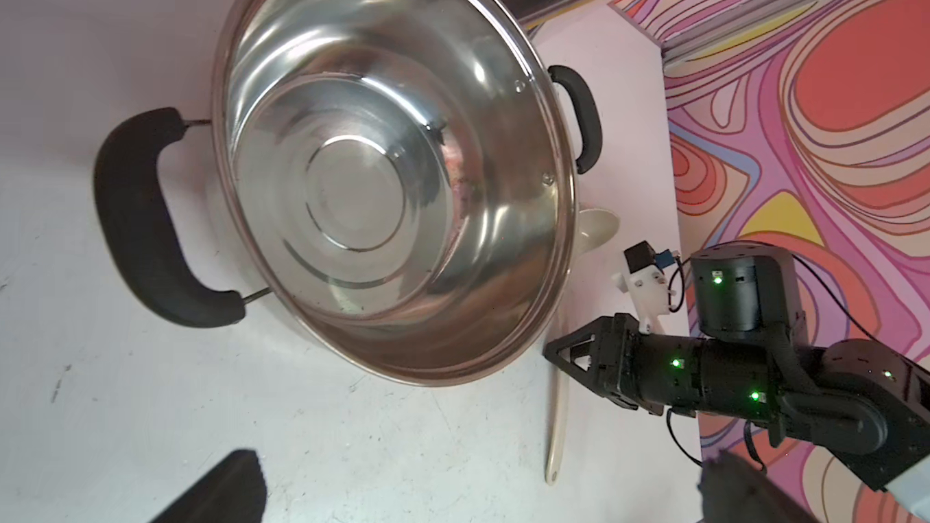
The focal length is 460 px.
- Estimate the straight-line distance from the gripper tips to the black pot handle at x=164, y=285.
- approx. 14.0 centimetres
